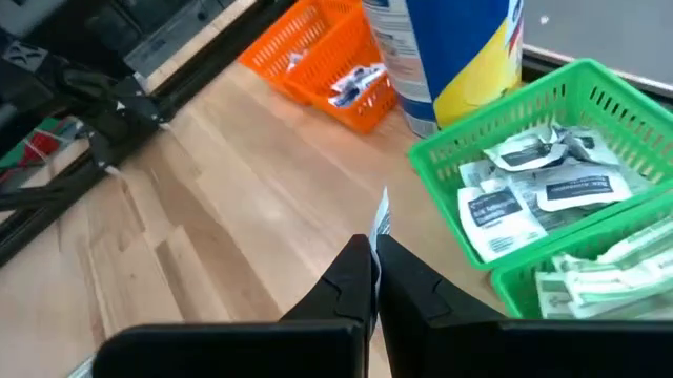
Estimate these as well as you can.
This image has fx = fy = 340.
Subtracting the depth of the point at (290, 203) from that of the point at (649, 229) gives -17.6cm.
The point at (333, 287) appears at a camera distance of 7.0cm.
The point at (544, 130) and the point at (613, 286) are 13.5cm apart.
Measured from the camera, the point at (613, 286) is 18.0cm away.
